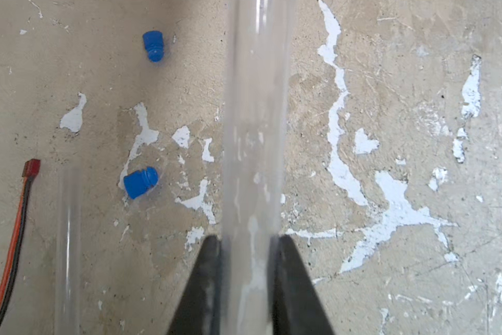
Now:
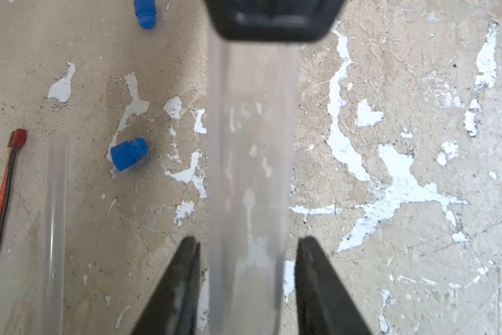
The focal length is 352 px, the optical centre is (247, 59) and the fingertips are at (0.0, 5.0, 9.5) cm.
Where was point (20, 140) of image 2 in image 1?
[34, 169]
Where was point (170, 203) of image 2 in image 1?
[181, 230]
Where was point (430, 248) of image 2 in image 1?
[425, 268]
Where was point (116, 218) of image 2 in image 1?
[129, 244]
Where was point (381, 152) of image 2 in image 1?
[377, 178]
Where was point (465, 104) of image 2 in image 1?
[453, 132]
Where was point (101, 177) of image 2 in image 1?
[114, 205]
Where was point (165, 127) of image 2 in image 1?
[175, 156]
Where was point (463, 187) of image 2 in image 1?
[453, 210]
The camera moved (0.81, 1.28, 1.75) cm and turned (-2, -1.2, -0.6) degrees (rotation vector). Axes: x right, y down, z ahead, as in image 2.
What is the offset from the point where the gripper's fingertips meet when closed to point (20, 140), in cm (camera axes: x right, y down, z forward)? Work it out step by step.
Same point in image 1: (34, 169)
Lens distortion: small
Corrected for the turn = (34, 169) rotated by (2, 1.2, 0.6) degrees = (45, 152)
Disparity in x = 45 - 20 = 25 px
Pixels from centre = 45 - 247 = -202 px
Depth = (focal length * move right - pixels from centre * move ahead) / disparity = (352 * 0.81 - (-202) * 1.75) / 25 = (285.12 - (-353.5)) / 25 = 638.62 / 25 = 25.5 cm
Right of the camera ~ -16.4 cm
Down from the camera ~ 5.6 cm
Offset = (right, down, depth) - fingertips = (-16.4, 5.6, 25.5) - (0.0, 5.0, 9.5) = (-16.4, 0.6, 16.0) cm
Between the fingers? no
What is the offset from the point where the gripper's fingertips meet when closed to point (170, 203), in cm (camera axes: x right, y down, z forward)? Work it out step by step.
Same point in image 1: (181, 230)
Lens distortion: small
Corrected for the turn = (181, 230) rotated by (2, 1.2, 0.6) degrees = (188, 214)
Disparity in x = 188 - 170 = 18 px
Pixels from centre = 188 - 247 = -59 px
Depth = (focal length * move right - pixels from centre * move ahead) / disparity = (352 * 0.81 - (-59) * 1.75) / 18 = (285.12 - (-103.25)) / 18 = 388.37 / 18 = 21.6 cm
Right of the camera ~ -4.7 cm
Down from the camera ~ 8.3 cm
Offset = (right, down, depth) - fingertips = (-4.7, 8.3, 21.6) - (0.0, 5.0, 9.5) = (-4.7, 3.3, 12.1) cm
Between the fingers? no
